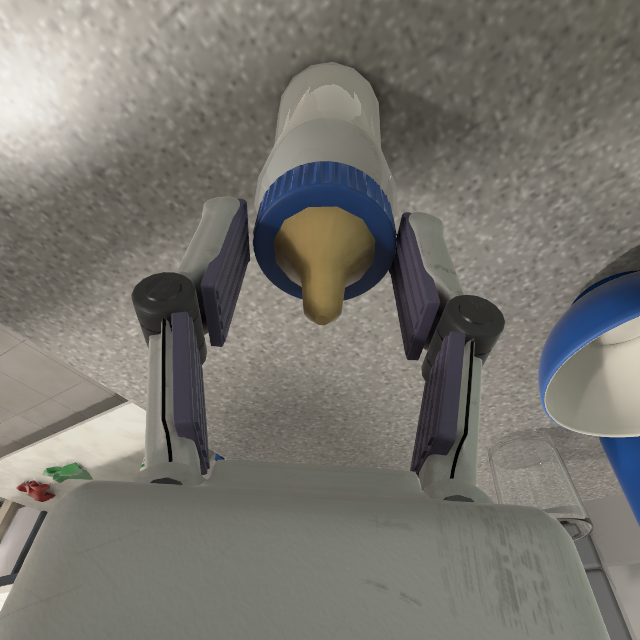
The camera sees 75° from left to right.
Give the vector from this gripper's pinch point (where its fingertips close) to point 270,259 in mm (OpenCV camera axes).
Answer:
(-17, 0, 5)

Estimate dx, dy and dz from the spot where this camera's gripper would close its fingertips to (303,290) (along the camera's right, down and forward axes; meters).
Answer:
(-0.005, 0.012, -0.015)

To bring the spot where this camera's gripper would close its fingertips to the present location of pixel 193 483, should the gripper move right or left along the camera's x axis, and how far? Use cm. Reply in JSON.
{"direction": "left", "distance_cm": 2.1}

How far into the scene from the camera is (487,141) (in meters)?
0.230

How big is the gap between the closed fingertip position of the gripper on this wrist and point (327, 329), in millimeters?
208

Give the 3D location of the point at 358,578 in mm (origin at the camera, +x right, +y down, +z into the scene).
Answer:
(5, 30, 49)

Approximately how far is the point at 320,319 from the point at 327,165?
0.051 meters

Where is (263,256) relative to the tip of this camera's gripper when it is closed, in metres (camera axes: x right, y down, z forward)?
(-0.019, -0.001, 0.004)

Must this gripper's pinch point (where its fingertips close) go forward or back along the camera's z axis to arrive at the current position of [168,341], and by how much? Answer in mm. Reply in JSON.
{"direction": "back", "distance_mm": 44}

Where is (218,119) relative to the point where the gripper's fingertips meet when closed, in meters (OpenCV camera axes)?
(-0.056, -0.089, 0.091)

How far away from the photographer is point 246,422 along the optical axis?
0.448 metres

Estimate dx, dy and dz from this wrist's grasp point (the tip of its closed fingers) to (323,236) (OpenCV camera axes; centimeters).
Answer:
(0.1, -0.5, -1.2)

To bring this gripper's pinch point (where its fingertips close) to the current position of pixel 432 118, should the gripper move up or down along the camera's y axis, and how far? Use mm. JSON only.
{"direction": "up", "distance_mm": 88}

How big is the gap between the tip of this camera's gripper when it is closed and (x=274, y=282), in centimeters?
2.1

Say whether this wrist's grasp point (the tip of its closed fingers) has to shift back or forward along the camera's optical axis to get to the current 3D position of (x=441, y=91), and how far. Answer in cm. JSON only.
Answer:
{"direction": "forward", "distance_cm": 7.8}

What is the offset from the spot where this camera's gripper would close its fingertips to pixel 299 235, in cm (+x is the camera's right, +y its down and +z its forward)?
(-0.7, -0.6, -0.9)

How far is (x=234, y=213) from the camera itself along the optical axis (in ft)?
0.418

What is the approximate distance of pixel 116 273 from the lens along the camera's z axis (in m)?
0.305

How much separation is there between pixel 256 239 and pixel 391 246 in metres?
0.044

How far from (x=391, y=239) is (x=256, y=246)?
0.044m
